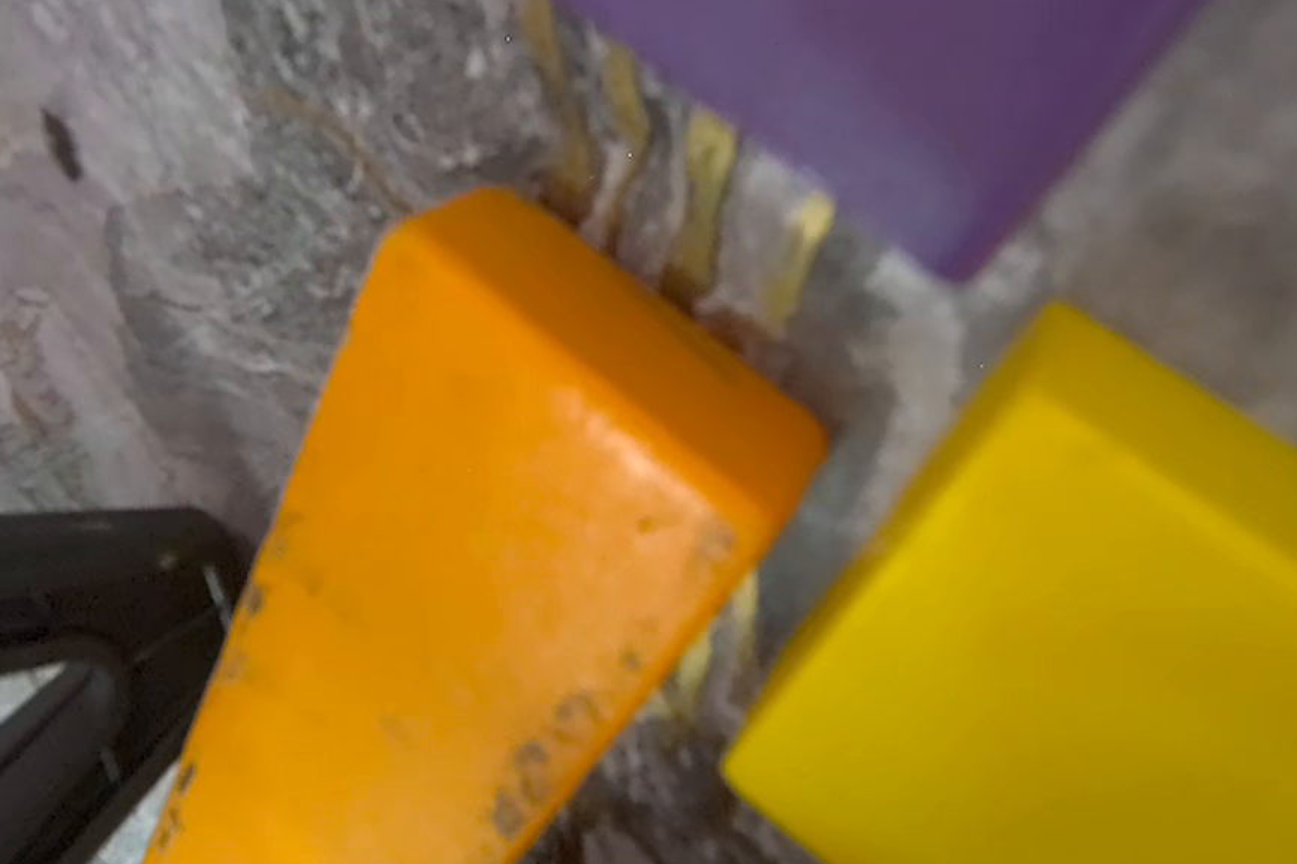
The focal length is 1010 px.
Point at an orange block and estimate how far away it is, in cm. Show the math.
Position in the image: (480, 626)
Opposite edges: (269, 535), (583, 779)
Span in pixels = √((583 − 269)² + (779 − 535)²) = 398 px
Actual span ≈ 2.8 cm
Depth = focal length × actual span ÷ span in pixels = 1010 × 2.8 ÷ 398 = 7.1 cm
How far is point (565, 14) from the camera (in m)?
0.07
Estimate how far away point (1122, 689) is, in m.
0.05
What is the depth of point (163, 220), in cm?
9.1
